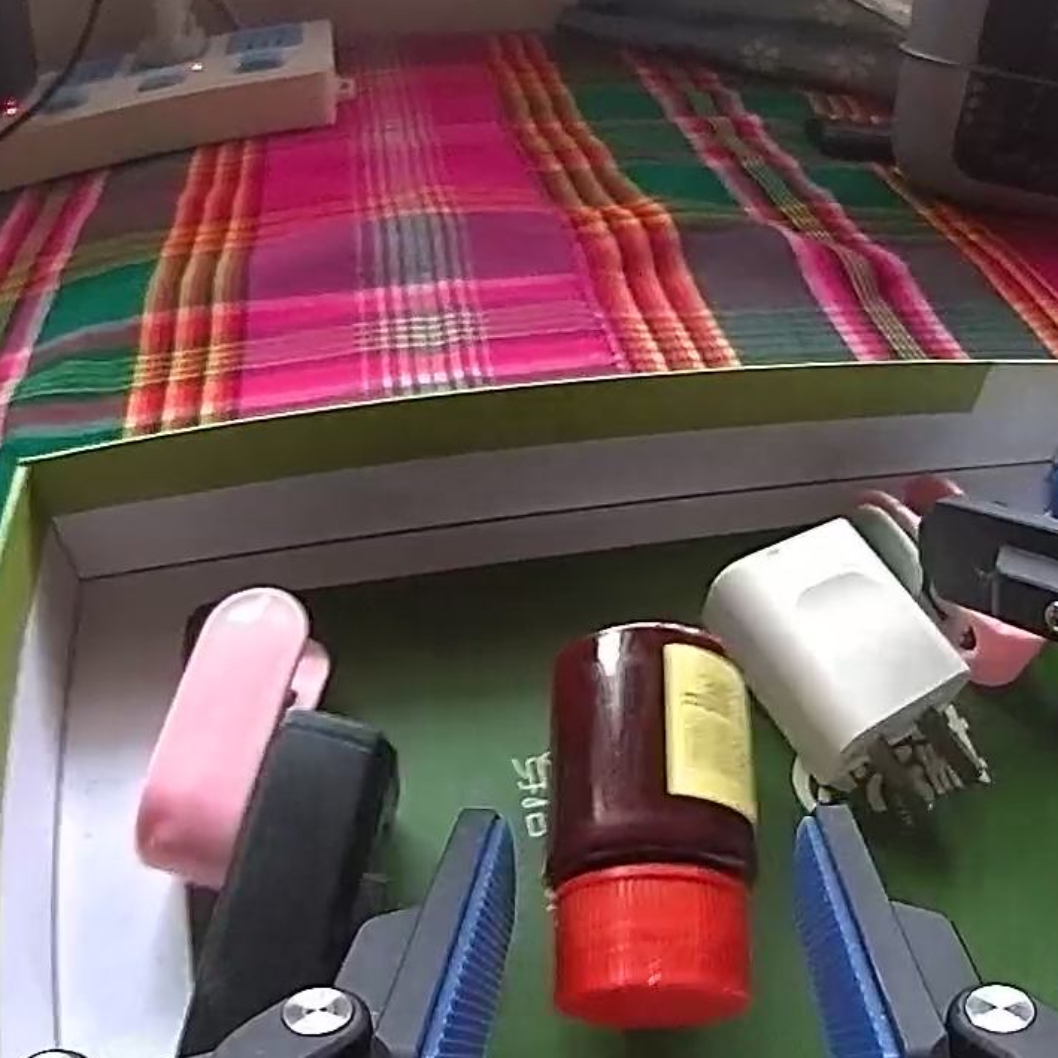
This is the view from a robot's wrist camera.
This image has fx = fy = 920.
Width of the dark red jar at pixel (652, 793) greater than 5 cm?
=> nope
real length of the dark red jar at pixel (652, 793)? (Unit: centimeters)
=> Roughly 5.8 cm at its longest.
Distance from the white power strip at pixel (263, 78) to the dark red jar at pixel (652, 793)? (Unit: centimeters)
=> ~31.7 cm
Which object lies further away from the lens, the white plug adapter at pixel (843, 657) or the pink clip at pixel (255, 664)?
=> My answer is the white plug adapter.
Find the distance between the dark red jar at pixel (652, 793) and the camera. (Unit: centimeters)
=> Roughly 12.1 cm from the viewpoint.
